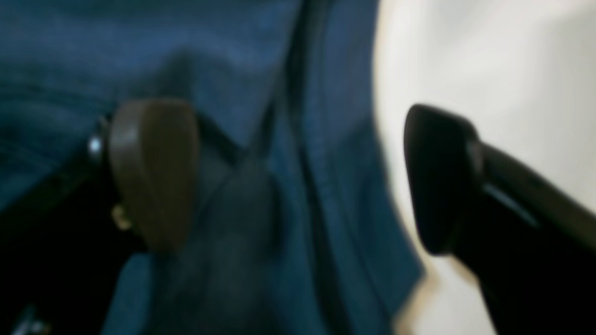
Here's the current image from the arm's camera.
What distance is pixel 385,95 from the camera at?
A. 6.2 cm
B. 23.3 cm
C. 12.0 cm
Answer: C.
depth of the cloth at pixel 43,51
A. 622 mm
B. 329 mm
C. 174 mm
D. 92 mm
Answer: D.
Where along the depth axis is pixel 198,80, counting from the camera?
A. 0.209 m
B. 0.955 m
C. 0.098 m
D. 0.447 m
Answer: C.
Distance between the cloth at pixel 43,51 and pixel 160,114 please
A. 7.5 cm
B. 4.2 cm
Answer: B.
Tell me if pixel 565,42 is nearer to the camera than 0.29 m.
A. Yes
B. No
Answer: A.
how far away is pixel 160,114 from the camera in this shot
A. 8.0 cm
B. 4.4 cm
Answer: A.
